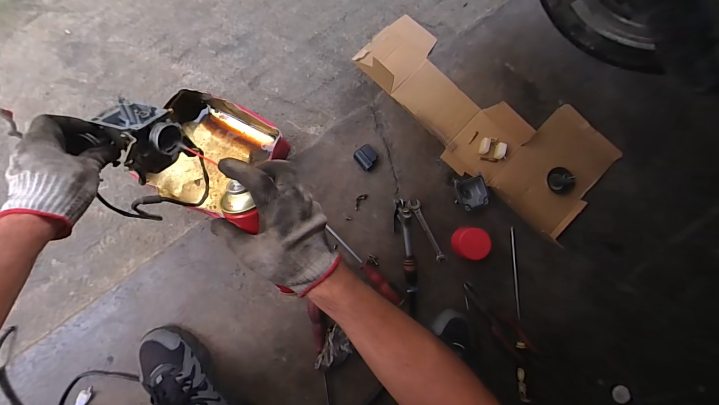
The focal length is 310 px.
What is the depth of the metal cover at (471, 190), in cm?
64.2
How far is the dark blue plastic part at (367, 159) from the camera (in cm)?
64.5
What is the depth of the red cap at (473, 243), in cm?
61.8
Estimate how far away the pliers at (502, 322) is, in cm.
62.5
